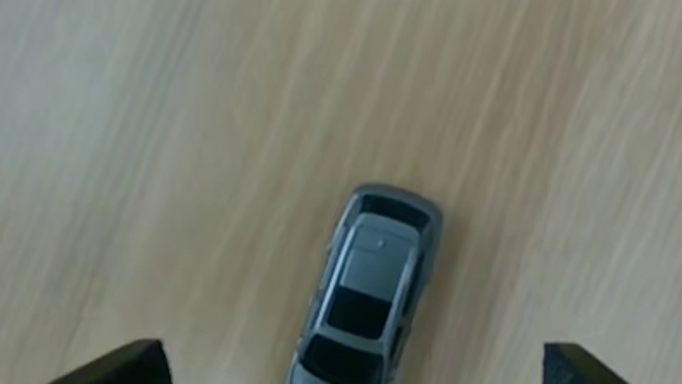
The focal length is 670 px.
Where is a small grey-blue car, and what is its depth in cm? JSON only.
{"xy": [359, 308], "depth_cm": 16.3}
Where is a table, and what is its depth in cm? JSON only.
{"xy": [653, 23], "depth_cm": 19.2}
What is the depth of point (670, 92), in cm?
19.2
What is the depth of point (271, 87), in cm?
18.2
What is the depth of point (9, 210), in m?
0.175
